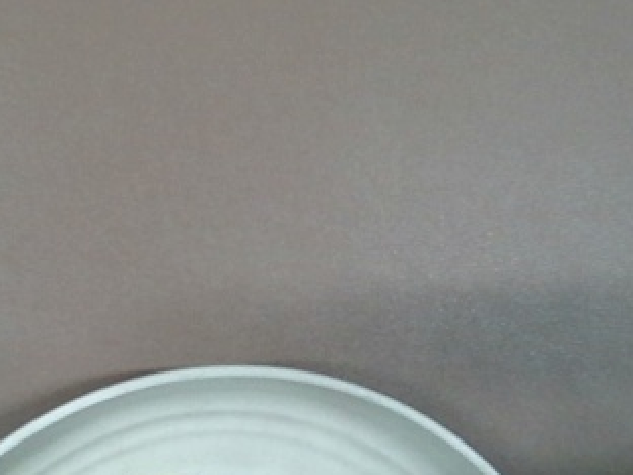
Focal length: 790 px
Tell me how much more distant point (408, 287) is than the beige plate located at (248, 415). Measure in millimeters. 31
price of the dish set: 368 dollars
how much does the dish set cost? the dish set costs 368 dollars.
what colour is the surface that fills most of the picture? it's a dull greyish brown.
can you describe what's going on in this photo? a pale round dish with raised rings inside is partly visible at the bottom edge, sitting on a plain greyish-brown surface. the rest of the surface is empty, with a soft shadow towards the right. the picture is a bit blurry.
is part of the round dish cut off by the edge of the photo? yes, only its upper part is in view.
